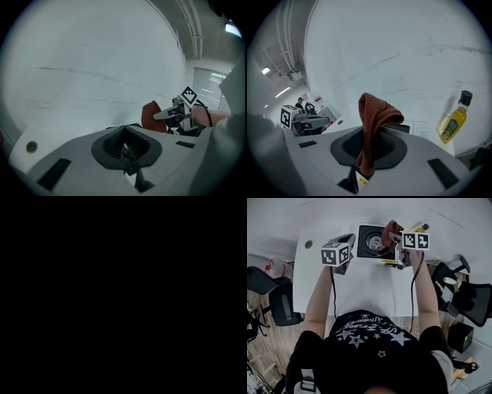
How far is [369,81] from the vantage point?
0.23 m

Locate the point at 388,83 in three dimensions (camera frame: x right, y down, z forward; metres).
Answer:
(0.064, -0.049, 0.192)

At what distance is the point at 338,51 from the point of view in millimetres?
226

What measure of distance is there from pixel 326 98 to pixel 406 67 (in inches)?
43.24

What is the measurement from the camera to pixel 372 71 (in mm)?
199

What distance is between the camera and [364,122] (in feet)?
0.28

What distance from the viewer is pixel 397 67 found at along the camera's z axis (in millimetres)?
149

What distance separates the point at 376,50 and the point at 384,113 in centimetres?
18.5

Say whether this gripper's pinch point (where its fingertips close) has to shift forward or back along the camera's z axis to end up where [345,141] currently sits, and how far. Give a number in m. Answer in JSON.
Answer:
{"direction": "back", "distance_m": 0.053}

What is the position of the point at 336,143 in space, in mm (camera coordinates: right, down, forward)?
(-34, 46, 44)

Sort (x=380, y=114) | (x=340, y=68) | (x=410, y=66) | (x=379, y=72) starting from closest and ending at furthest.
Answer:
(x=380, y=114) < (x=410, y=66) < (x=379, y=72) < (x=340, y=68)

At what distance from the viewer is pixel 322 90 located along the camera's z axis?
750 mm

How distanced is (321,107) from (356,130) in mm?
1602

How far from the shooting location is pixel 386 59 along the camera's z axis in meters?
0.15

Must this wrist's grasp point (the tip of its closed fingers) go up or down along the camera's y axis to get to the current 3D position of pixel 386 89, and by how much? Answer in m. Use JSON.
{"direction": "up", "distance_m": 0.084}

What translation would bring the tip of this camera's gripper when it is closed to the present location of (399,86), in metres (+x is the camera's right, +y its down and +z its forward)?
(0.104, -0.090, 0.070)

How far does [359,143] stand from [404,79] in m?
0.19

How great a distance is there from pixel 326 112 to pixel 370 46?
62.51 inches

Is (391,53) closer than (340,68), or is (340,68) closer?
(391,53)

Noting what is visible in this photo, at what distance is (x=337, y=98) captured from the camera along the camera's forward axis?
1.699ft

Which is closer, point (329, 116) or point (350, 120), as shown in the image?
point (350, 120)

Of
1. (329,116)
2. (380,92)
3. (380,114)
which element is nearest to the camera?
(380,114)

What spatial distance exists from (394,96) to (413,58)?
0.13m

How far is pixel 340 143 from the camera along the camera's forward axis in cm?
4.8

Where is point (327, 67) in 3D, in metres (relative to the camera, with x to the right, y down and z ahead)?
(-0.318, -0.230, 0.351)

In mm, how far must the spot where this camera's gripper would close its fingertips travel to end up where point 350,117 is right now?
505

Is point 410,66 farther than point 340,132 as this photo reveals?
Yes
